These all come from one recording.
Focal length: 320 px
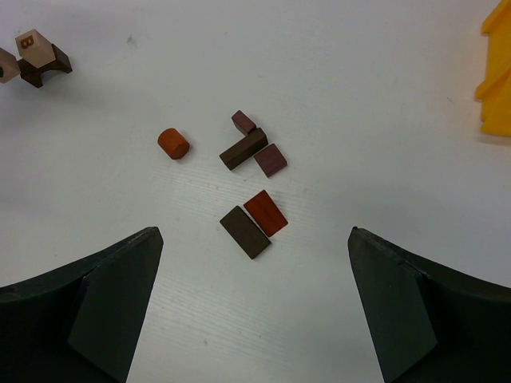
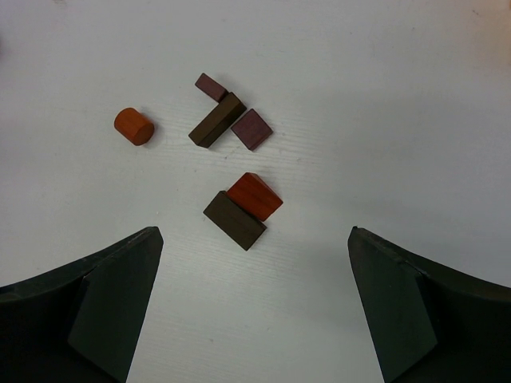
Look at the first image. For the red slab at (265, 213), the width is 31 mm.
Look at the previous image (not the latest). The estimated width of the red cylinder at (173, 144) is 39 mm.
